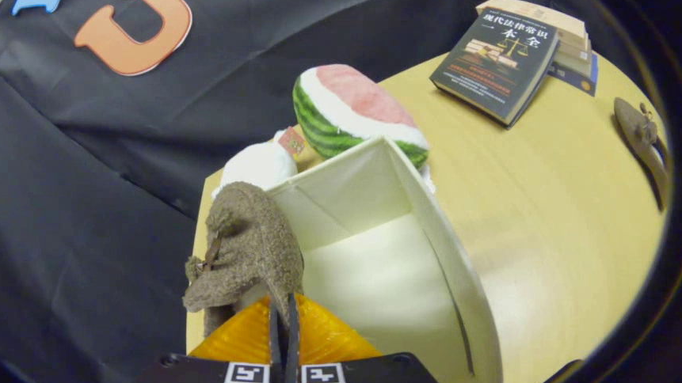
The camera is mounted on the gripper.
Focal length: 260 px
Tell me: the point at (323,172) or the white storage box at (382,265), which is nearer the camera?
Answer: The point at (323,172) is nearer.
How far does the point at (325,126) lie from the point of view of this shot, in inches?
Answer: It's about 13.8 in away.
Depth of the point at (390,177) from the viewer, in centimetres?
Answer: Somewhere near 25.1 cm.
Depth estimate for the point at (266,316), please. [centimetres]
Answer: 11.3 cm.
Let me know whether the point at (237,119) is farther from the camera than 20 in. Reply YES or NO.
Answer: YES.
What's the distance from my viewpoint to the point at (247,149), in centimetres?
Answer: Looks like 41.7 cm.
